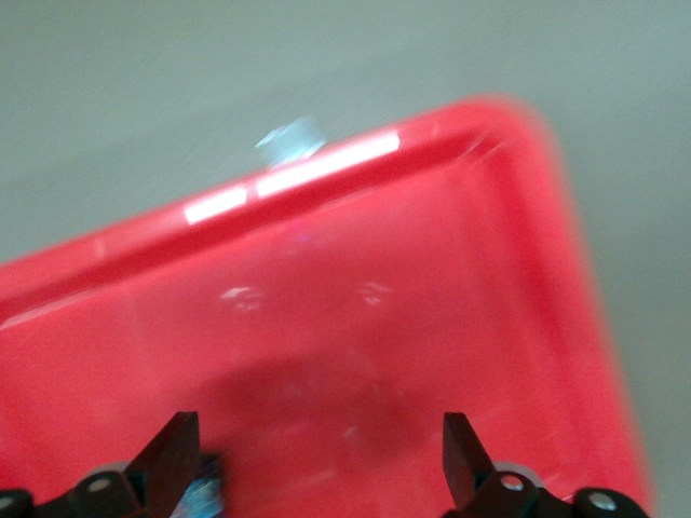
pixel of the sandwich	can't see any sandwich
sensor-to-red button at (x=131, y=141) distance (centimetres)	not in this picture
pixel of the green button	no green button in this image
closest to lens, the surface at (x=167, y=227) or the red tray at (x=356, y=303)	surface at (x=167, y=227)
